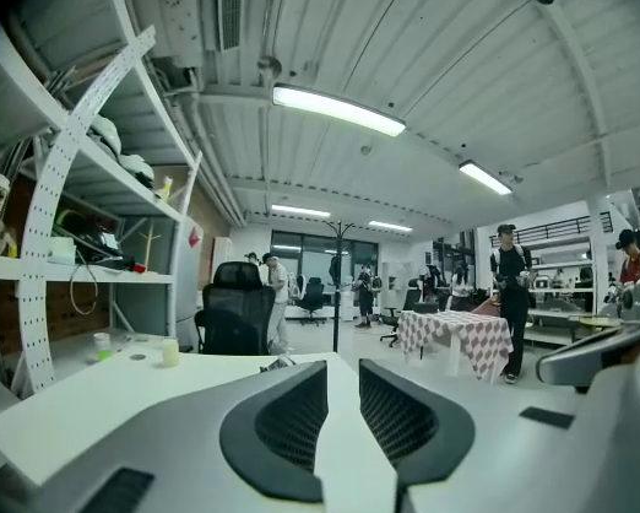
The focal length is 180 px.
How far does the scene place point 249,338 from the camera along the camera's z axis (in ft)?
3.88

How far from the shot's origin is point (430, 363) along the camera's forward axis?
1.93 metres

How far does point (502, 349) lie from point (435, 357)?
1.33 metres

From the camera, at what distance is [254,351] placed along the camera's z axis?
3.825 ft

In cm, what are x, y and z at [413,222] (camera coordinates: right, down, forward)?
(233.6, -88.4, 427.2)

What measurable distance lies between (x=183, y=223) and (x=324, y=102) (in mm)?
1460

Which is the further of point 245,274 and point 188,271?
point 188,271

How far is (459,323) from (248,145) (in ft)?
10.65

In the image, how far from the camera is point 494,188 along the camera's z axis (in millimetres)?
1986

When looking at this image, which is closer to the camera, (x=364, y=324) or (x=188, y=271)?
(x=188, y=271)

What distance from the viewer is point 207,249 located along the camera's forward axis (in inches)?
137.88

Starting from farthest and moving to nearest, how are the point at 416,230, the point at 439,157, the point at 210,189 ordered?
the point at 416,230, the point at 210,189, the point at 439,157

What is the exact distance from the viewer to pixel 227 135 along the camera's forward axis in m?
2.25

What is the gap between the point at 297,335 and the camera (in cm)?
349.5

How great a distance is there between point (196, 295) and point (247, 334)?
2.829 ft

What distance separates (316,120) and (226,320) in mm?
2305

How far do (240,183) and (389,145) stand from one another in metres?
2.64

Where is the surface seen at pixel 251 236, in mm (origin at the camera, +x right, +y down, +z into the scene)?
(-1825, -551, 4897)

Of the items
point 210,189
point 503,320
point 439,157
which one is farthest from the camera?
point 210,189

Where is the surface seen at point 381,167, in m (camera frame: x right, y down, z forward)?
(0.962, -1.450, 2.737)

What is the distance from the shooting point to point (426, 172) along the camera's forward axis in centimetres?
262.0

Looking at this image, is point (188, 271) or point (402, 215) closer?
point (188, 271)

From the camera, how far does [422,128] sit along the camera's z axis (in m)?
1.80
